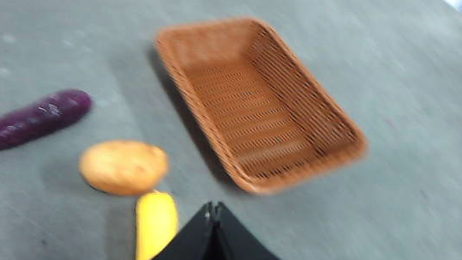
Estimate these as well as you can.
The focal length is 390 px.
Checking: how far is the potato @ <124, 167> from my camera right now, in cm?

41.0 centimetres or so.

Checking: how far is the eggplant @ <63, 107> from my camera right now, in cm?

47.3 centimetres or so.

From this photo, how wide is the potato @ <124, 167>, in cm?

Roughly 5.8 centimetres.

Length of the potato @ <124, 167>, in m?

0.092 metres.

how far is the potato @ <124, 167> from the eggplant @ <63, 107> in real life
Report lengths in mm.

roughly 127 millimetres

